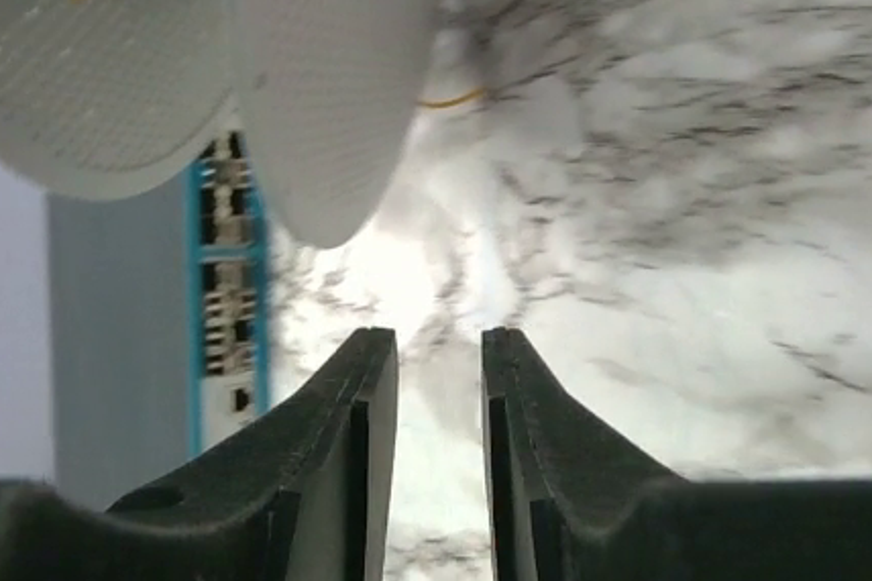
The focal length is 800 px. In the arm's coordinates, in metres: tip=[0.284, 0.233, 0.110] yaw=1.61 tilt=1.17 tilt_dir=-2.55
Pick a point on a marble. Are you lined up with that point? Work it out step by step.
Marble: pixel (781, 178)
Spot straight below the gripper: (735, 323)
Offset right in the picture ≈ 0.015 m
Offset up in the picture ≈ 0.036 m
Picture right, in the arm's axes = (cos(yaw), sin(yaw)) = (cos(1.61), sin(1.61)) = (-0.039, 0.999)
Picture up, in the arm's axes = (-sin(yaw), cos(yaw)) = (-0.999, -0.039)
Move = offset right * picture right + offset up * picture up = 0.015 * (-0.039, 0.999) + 0.036 * (-0.999, -0.039) = (-0.037, 0.014) m
New position = tip + move = (0.284, 0.233) + (-0.037, 0.014) = (0.247, 0.247) m
Distance to move = sqrt((-0.037)^2 + 0.014^2) = 0.040 m
Lined up (within 0.02 m)? 0.040 >= 0.02, so no
